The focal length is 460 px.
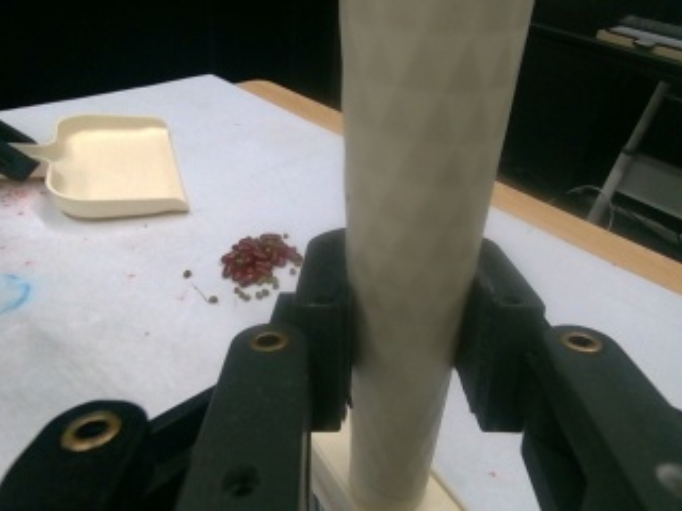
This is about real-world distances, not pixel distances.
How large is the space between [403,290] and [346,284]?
0.012m

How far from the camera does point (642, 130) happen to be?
1.372 metres

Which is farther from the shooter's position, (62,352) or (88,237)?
(88,237)

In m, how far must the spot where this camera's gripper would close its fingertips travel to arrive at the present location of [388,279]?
0.035

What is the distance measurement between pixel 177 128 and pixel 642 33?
113.1cm

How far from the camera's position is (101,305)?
0.310 metres

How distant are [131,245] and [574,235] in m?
0.425

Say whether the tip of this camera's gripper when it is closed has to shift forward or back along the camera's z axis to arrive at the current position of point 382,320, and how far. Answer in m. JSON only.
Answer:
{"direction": "back", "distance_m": 0.029}

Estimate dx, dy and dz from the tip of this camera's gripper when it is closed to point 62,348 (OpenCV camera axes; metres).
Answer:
(-0.178, 0.048, 0.168)

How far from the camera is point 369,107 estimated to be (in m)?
0.062

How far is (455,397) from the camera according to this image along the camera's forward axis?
0.925 ft

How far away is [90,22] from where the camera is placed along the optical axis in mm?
1133

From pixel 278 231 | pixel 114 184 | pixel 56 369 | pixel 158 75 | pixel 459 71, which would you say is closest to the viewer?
pixel 459 71

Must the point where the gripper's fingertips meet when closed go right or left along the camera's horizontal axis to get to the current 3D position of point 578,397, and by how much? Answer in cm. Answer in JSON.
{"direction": "right", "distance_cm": 1.6}

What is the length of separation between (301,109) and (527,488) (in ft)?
1.855

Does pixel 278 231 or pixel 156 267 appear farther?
pixel 278 231

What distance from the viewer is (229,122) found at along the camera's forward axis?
565 millimetres

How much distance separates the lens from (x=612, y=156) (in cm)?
151.8

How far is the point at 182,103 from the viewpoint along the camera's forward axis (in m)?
0.594

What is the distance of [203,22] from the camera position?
134.6 centimetres

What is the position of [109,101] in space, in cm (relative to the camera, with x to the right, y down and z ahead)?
(-28.1, -18.9, 57.5)

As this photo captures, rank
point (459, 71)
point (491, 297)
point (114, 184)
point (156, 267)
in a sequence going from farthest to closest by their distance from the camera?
point (114, 184)
point (156, 267)
point (491, 297)
point (459, 71)

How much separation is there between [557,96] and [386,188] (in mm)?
1823

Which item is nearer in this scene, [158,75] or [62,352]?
[62,352]

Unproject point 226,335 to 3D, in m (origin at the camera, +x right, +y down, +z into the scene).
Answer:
(-0.073, 0.051, 0.301)

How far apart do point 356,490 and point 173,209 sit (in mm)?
316

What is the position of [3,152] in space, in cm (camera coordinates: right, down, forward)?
(-27.0, -8.3, 38.0)
